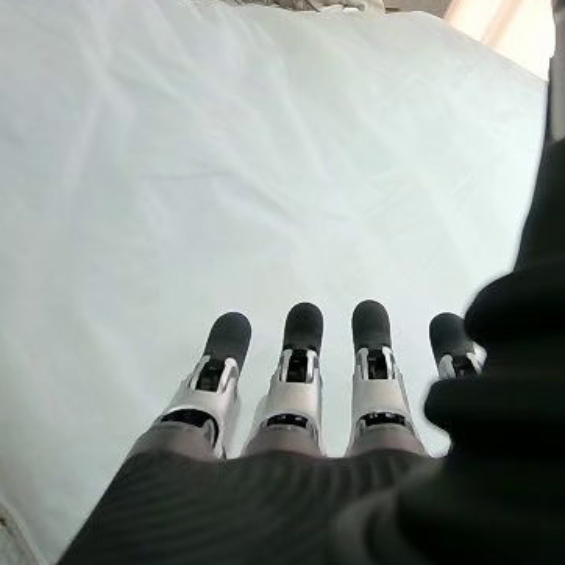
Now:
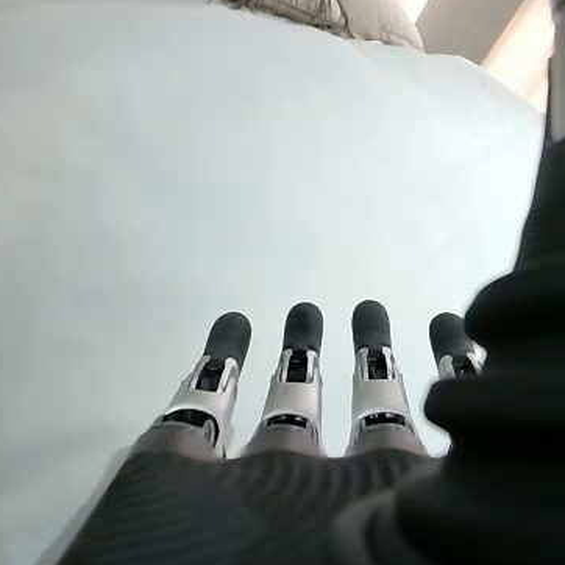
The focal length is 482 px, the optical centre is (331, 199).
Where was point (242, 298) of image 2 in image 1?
[220, 291]
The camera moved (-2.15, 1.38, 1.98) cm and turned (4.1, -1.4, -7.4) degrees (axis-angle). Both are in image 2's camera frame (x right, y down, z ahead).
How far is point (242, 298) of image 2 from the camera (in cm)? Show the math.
In image 1: (220, 291)
Lens distortion: small
Corrected for the turn = (220, 291) rotated by (-4.1, 1.4, 7.4) degrees = (217, 312)
Parallax in x = 217 - 242 = -25 px
Pixels from centre = 217 - 331 = -114 px
Depth = (focal length * move right - pixels from centre * move ahead) / parallax = (482 * (-2.15) - (-114) * 1.98) / (-25) = (-1036.3 - (-225.72)) / (-25) = -810.58 / (-25) = 32.4 cm
